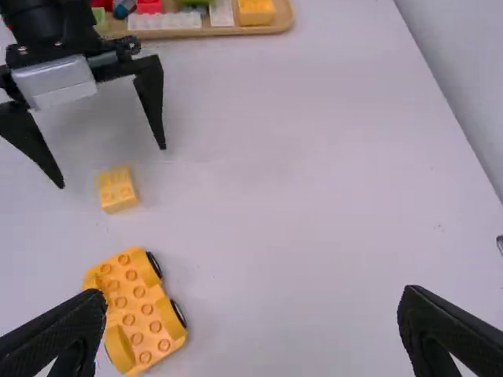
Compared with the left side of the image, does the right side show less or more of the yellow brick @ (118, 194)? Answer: less
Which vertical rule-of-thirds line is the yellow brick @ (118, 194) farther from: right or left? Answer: right
